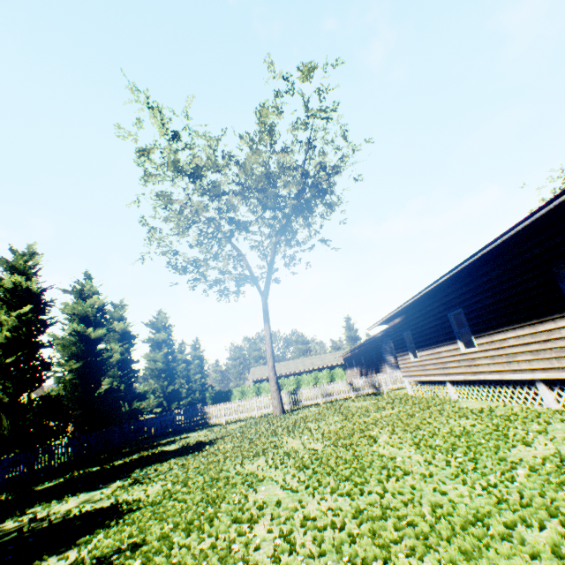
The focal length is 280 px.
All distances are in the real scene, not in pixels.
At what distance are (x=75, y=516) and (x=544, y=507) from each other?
8802 mm

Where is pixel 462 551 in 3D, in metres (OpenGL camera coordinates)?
(1.92, -2.87, -3.01)

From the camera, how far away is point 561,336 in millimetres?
7098

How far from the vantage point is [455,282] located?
10.8 metres

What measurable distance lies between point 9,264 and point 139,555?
18619 mm

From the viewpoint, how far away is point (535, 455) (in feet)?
16.8

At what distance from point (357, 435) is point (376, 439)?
29.2 inches

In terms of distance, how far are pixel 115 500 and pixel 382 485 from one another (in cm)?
654

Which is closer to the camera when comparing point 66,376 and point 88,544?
point 88,544

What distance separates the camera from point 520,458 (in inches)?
194

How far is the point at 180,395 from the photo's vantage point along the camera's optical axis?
33719 mm

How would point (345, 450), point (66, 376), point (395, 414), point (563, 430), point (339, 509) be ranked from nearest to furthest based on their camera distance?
point (339, 509), point (563, 430), point (345, 450), point (395, 414), point (66, 376)

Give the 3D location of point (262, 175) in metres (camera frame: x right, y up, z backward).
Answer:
(-1.39, 7.52, -19.80)

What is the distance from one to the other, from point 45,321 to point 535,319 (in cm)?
2259

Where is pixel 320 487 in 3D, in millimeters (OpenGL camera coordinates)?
(751, -4013, -5523)

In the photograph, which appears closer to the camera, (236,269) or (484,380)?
(484,380)

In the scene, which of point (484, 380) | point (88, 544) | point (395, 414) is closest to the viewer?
point (88, 544)

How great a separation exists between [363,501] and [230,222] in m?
20.1

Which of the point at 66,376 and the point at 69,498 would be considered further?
the point at 66,376

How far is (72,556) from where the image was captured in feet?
15.1

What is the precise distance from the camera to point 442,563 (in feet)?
9.37

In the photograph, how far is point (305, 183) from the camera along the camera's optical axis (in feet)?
70.9

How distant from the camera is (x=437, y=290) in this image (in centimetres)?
1144
